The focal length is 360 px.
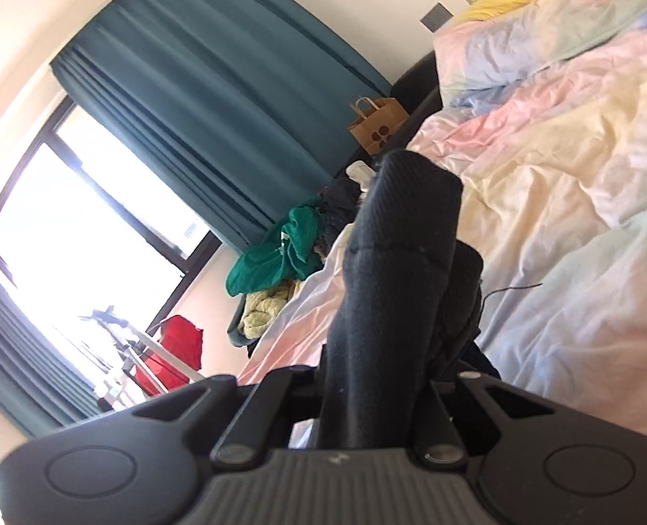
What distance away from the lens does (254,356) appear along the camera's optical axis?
71.8 cm

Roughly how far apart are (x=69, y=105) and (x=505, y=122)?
2.47m

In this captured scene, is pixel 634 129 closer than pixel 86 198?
Yes

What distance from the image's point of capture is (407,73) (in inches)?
66.94

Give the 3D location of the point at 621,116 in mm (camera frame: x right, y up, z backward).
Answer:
(348, 176, -283)

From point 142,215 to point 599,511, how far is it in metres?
2.25

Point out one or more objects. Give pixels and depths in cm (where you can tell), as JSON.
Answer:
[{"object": "jeans", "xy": [397, 267]}, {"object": "sheet", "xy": [599, 257], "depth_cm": 23.9}]

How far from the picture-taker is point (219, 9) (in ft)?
5.64

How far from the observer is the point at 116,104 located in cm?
163.2

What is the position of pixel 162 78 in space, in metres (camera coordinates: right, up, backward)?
(-0.921, 1.036, -1.684)

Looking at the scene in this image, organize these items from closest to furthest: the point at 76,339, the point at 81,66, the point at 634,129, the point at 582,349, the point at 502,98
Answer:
the point at 582,349 < the point at 634,129 < the point at 502,98 < the point at 81,66 < the point at 76,339

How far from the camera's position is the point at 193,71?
1.73 m

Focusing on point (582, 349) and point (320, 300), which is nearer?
point (582, 349)

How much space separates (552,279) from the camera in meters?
0.28

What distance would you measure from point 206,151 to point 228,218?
0.38 m

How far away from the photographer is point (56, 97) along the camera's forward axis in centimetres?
165.9

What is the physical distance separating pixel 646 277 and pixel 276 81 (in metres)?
2.03

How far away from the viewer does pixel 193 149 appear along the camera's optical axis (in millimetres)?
1767
